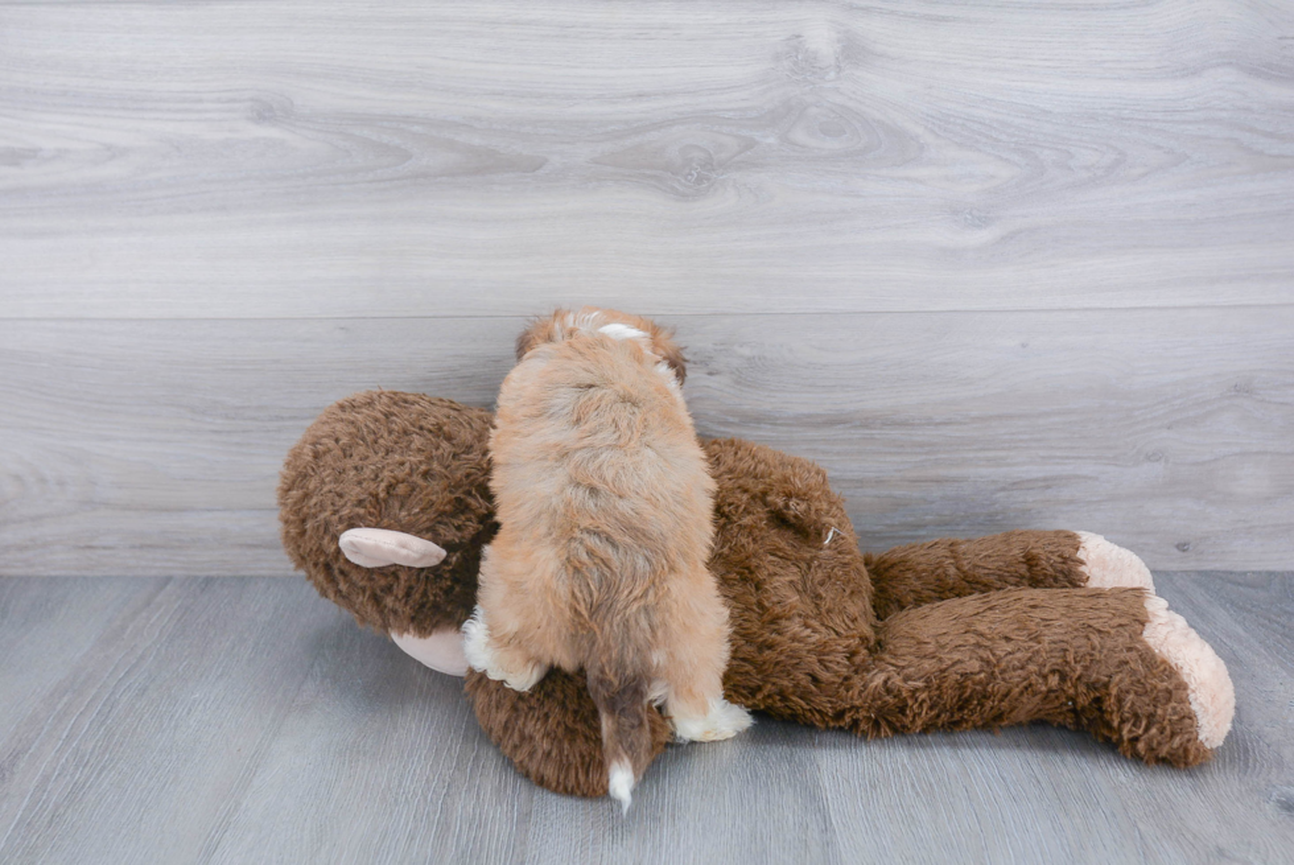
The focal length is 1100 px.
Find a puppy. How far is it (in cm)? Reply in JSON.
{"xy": [606, 536], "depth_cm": 55.4}
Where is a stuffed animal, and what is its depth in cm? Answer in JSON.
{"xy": [781, 602], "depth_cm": 63.9}
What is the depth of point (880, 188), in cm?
71.4
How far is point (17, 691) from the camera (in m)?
0.698
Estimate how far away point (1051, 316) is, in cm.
74.2
